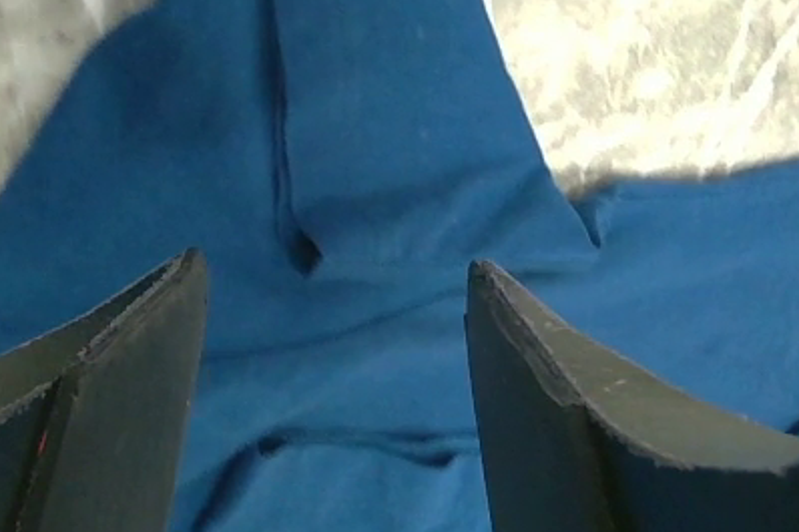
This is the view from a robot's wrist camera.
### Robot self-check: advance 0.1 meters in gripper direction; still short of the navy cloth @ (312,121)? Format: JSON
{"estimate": false}

